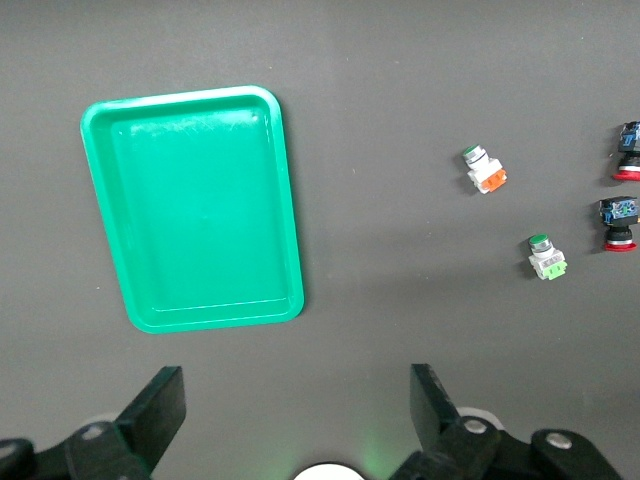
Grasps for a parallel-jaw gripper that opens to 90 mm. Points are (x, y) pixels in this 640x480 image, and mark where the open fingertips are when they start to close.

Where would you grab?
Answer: [[462, 180], [497, 154]]

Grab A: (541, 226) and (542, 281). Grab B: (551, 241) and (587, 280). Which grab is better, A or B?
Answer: A

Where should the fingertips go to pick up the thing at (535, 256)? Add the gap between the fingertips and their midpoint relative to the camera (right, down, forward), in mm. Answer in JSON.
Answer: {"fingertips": [[522, 263], [560, 245]], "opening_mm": 61, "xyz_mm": [328, 16, 577]}

